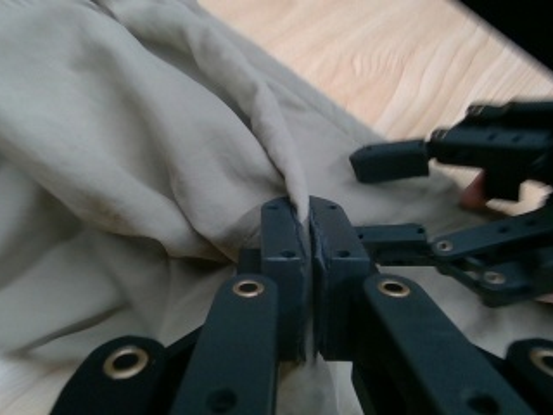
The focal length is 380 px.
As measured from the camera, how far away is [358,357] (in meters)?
0.079

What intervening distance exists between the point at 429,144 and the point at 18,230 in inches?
7.92

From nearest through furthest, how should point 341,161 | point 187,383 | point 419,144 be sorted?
point 187,383
point 419,144
point 341,161

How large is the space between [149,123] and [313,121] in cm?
11.9

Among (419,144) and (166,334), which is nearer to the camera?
(166,334)

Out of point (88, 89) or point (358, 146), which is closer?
point (88, 89)

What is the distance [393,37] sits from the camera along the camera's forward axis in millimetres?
312

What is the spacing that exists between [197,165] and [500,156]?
14.3 centimetres

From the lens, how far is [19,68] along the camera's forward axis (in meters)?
0.156

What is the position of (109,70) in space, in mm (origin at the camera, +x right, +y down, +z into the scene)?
(-72, -59, 157)

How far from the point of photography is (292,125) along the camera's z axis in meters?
0.232

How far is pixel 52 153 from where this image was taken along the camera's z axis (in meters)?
0.136

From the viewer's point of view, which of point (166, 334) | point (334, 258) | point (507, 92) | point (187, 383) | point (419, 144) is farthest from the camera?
point (507, 92)

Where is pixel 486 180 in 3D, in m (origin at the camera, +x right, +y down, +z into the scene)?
(0.113, -0.014, 0.207)

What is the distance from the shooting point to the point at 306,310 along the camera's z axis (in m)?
0.084

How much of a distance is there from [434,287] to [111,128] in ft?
0.595

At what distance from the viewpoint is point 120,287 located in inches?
6.28

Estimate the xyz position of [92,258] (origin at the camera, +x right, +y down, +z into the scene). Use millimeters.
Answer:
(-82, 23, 162)

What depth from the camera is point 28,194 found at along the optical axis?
16.1 cm

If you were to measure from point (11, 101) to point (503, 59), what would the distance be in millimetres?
382

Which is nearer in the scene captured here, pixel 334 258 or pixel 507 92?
pixel 334 258

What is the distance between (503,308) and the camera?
21.4cm
